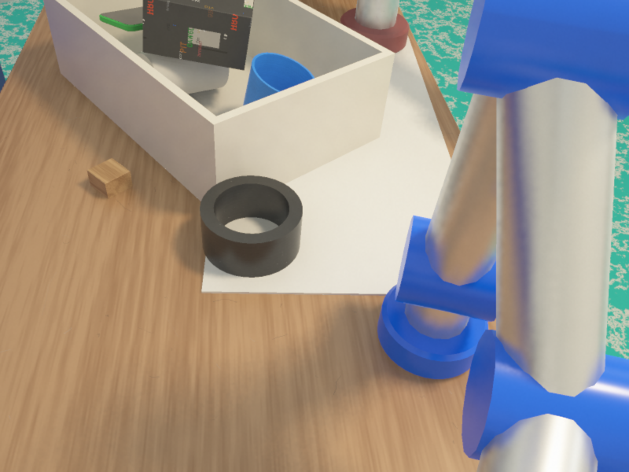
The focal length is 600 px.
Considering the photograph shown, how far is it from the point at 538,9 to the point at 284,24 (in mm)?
616

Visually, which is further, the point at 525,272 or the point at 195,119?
the point at 195,119

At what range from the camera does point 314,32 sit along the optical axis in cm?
79.0

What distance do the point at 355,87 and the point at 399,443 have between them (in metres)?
0.402

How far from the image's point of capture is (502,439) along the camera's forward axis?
1.013 feet

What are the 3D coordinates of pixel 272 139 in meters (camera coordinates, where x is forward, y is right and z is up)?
(0.650, -0.046, 0.104)

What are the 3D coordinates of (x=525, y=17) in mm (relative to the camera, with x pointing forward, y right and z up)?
(261, 92, 95)

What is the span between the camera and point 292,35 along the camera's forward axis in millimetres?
825

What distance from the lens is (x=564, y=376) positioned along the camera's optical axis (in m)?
0.309

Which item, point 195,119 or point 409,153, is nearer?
point 195,119

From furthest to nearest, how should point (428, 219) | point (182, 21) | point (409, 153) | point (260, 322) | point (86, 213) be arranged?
1. point (409, 153)
2. point (182, 21)
3. point (86, 213)
4. point (260, 322)
5. point (428, 219)

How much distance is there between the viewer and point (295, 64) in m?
0.747

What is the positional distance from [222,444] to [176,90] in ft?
1.155

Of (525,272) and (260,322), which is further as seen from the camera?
(260,322)

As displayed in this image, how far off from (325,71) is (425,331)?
42.4 cm

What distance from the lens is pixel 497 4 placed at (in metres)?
0.262

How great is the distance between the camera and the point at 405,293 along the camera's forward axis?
48.0 cm

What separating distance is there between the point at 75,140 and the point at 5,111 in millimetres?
118

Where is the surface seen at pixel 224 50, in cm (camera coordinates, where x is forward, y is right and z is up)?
(73.4, -11.0, 22.6)

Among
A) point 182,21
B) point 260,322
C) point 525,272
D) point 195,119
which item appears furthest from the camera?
point 182,21

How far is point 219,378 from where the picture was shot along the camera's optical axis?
20.39 inches

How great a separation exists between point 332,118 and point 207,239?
22.0 centimetres

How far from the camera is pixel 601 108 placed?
278mm
